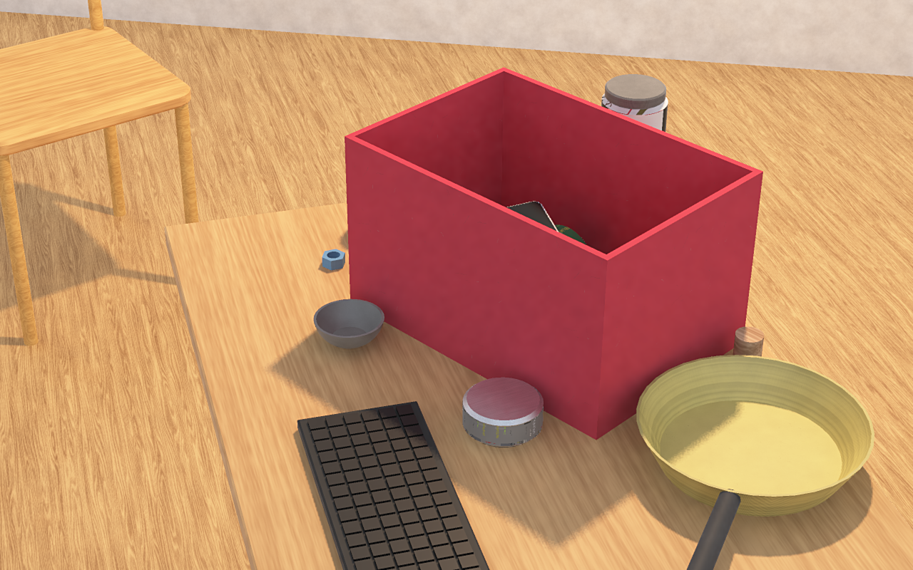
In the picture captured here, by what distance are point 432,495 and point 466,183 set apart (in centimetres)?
51.4

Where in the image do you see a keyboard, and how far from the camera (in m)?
[388, 491], 1.629 m

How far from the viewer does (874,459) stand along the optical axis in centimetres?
303.3

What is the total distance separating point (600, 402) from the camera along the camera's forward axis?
1702 mm

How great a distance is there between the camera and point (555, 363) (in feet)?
5.66

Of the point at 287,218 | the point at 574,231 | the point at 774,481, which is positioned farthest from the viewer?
the point at 287,218

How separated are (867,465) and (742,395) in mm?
1332

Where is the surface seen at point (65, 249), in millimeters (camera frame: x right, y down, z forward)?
(-867, -78, 3659)

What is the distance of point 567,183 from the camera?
197.8cm

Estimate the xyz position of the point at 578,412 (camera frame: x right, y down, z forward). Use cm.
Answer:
(12.8, 13.4, 172.8)

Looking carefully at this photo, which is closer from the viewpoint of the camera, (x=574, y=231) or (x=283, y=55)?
(x=574, y=231)

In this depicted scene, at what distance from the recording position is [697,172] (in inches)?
71.81

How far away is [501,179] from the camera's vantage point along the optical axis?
2.06 m

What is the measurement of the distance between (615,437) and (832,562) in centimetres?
27.3

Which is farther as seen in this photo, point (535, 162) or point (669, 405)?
point (535, 162)

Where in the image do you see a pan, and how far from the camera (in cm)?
(752, 438), 172.2 cm

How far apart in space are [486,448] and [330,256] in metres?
0.42

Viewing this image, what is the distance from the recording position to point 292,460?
169.4cm

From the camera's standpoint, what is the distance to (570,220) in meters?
2.00
